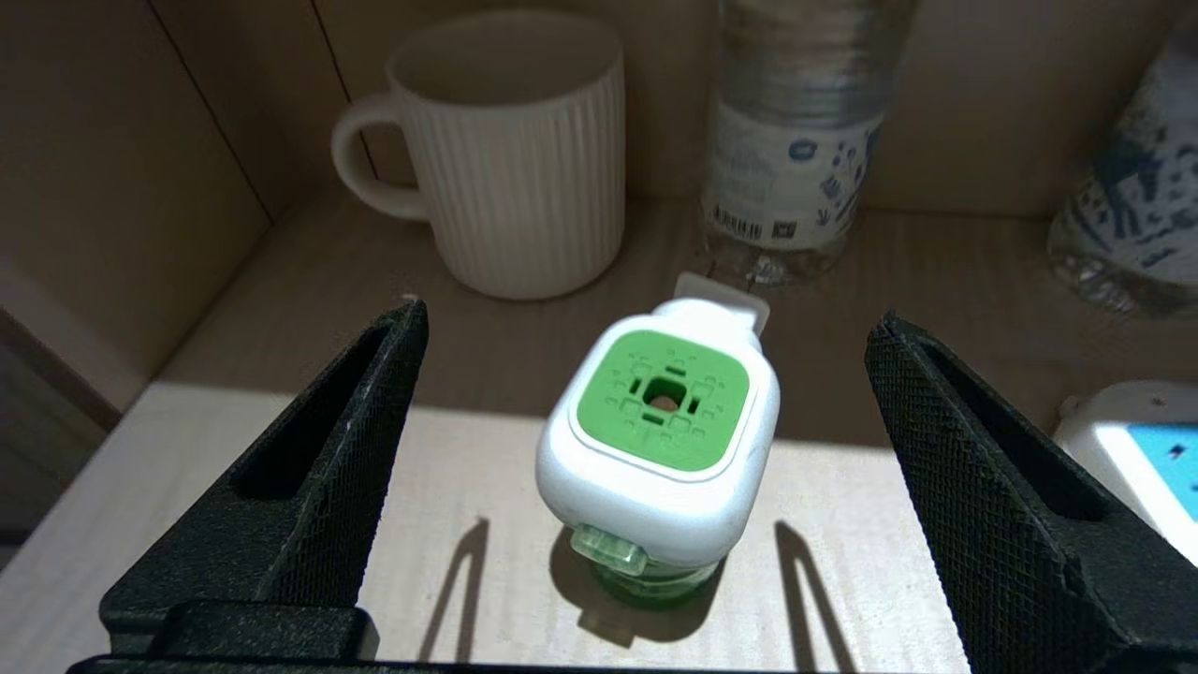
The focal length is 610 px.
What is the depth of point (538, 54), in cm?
25.7
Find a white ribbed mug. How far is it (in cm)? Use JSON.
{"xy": [510, 151], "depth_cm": 22.4}
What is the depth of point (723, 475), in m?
0.128
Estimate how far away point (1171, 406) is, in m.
0.193
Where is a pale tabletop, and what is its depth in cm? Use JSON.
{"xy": [449, 600], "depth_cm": 19.0}
